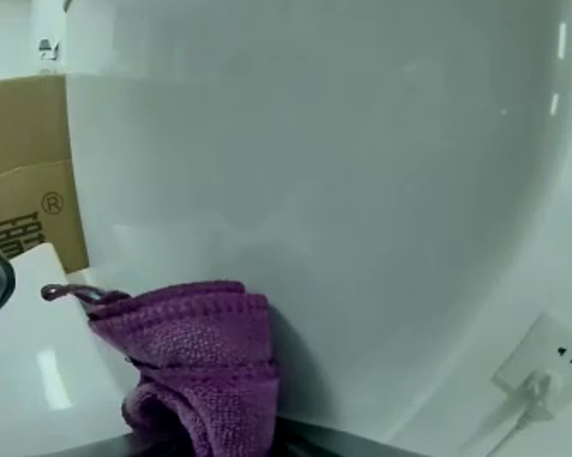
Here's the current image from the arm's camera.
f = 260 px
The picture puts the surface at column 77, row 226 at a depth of 0.34 m.
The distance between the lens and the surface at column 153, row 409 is 0.08 m.
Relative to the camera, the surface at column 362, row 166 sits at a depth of 0.06 m.
